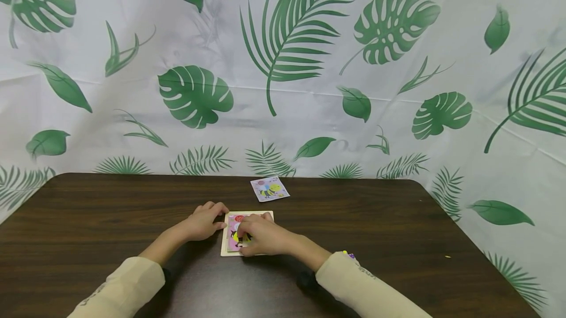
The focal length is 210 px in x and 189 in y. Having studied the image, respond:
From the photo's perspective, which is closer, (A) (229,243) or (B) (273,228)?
(B) (273,228)

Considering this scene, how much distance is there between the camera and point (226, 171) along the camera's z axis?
573 mm

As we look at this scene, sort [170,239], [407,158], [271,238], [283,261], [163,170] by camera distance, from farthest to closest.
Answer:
[407,158] → [163,170] → [283,261] → [271,238] → [170,239]

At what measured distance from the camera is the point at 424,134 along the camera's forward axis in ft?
1.93

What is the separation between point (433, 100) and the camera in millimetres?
525

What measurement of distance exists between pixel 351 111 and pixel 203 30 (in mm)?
355

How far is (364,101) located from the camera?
48.9 cm

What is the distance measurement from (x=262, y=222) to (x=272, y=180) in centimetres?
21.5

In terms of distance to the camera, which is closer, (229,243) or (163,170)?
(229,243)

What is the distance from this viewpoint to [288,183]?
601 mm

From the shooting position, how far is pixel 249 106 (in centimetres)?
46.4

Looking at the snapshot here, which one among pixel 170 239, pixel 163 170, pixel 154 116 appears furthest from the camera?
pixel 163 170

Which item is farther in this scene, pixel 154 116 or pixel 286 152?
pixel 286 152

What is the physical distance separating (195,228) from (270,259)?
16.0cm

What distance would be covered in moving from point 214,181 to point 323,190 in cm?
30.4

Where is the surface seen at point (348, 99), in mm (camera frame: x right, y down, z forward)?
(156, -154, 482)

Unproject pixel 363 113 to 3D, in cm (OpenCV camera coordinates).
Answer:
(20.1, -12.4, 51.1)

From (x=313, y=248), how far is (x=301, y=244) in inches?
0.81

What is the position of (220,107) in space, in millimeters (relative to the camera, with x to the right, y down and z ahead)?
(-128, -125, 453)

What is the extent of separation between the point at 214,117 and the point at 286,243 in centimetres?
32.3

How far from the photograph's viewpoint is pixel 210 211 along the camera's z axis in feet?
1.38

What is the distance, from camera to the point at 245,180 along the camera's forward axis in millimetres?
585

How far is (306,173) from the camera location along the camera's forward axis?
61.7 cm
